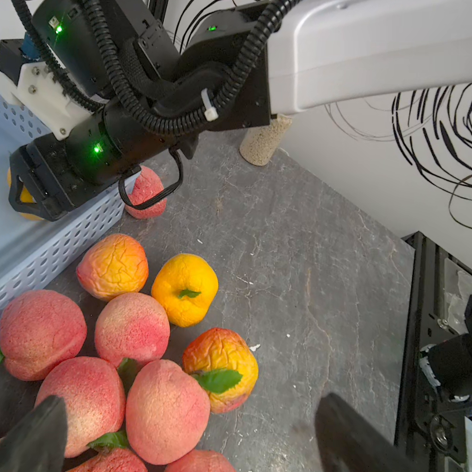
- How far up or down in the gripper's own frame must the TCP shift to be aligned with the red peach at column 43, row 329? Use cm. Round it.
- 9 centimetres down.
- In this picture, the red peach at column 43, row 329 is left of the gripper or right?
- Left.
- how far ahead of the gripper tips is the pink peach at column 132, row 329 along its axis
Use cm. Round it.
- 14 centimetres.
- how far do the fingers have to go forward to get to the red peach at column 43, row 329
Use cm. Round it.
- 13 centimetres.
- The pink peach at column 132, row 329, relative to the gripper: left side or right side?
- Left.
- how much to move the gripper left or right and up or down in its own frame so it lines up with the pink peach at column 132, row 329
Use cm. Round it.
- 5 centimetres left; 10 centimetres down.
